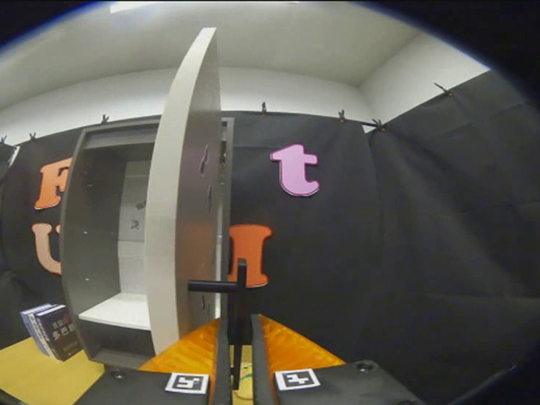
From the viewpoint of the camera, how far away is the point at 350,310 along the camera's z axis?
2.952 feet

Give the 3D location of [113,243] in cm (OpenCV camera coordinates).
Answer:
(-52.5, 14.5, 68.0)

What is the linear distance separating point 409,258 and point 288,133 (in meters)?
0.806

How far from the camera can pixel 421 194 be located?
85.9cm

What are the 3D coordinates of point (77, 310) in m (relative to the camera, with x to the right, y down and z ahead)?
(-0.513, 0.316, 0.430)

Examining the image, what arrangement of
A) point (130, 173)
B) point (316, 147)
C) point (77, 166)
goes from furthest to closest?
point (316, 147) → point (130, 173) → point (77, 166)

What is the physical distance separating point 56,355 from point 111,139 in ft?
2.829

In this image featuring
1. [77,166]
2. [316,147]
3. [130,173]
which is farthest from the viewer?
[316,147]

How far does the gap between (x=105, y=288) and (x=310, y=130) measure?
3.659ft

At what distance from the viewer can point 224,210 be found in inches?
18.49

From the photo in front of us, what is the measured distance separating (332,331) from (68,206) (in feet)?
3.577

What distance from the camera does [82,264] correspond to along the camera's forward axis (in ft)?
1.635

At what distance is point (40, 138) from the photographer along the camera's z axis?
866mm

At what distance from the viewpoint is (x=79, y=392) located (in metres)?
0.297

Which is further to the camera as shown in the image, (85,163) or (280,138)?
(280,138)

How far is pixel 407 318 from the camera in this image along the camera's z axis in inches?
29.82

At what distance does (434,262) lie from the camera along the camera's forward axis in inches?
29.08

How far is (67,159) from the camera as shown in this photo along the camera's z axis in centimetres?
86.6

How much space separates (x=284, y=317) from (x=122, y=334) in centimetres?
63.0

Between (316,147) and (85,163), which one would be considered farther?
(316,147)

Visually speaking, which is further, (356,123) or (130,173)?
(356,123)

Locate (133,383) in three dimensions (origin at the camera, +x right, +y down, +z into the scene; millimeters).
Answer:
(-44, 70, 49)

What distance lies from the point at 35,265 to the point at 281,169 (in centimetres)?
129.8
